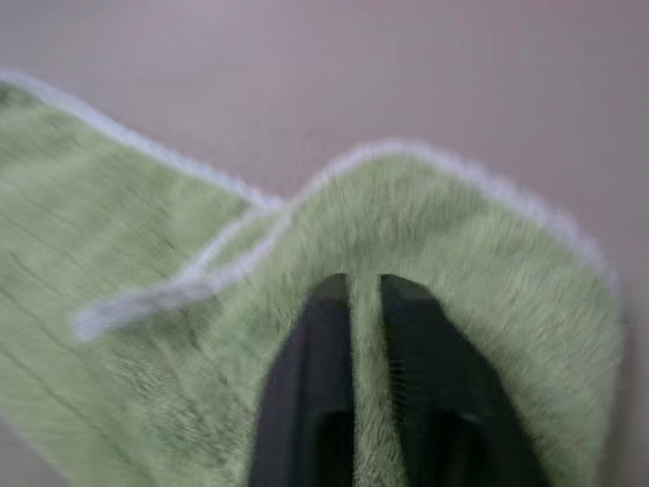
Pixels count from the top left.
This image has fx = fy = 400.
[request] depth from camera for the towel at (121, 304)
Round it. Answer in a sentence.
[reply] The camera's distance to the towel at (121, 304) comes out to 5 inches.
[request] Order point (344, 275) and point (28, 224) by distance to the camera: which is closest? Answer in a sentence.
[reply] Of point (344, 275) and point (28, 224), the camera is closer to point (344, 275).
[request] Could you tell me how far apart the towel at (121, 304) and point (28, 224) really are? Round it. Answer in a sentence.
[reply] The Euclidean distance from the towel at (121, 304) to point (28, 224) measures 3 inches.
[request] Okay, point (344, 319) versus point (267, 318): which one's closer to the camera? Answer in a sentence.
[reply] Between point (344, 319) and point (267, 318), the one closer to the camera is point (344, 319).
[request] depth of point (322, 323)
Round it. Answer in a sentence.
[reply] The camera sees point (322, 323) at a depth of 3 inches.
[request] What distance is point (443, 246) from the camera at? Round it. Answer in a sentence.
[reply] Point (443, 246) has a depth from the camera of 4 inches.
